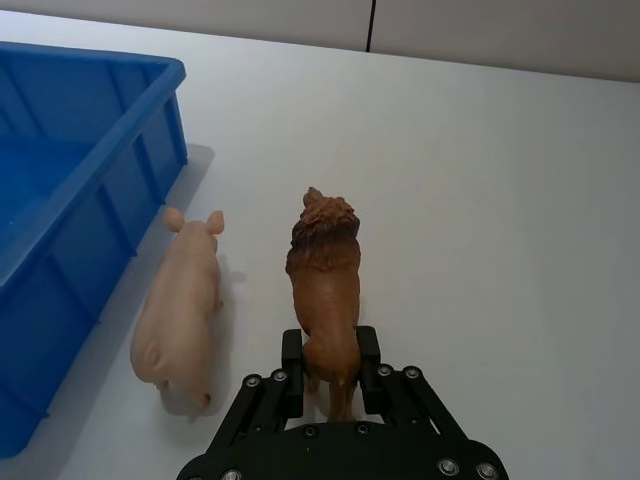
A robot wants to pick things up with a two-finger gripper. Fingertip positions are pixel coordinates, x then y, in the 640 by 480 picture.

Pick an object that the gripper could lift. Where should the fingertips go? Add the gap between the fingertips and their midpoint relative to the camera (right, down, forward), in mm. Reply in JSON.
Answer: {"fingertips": [[132, 308], [254, 291]], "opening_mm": 58, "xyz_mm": [-61, 29, 193]}

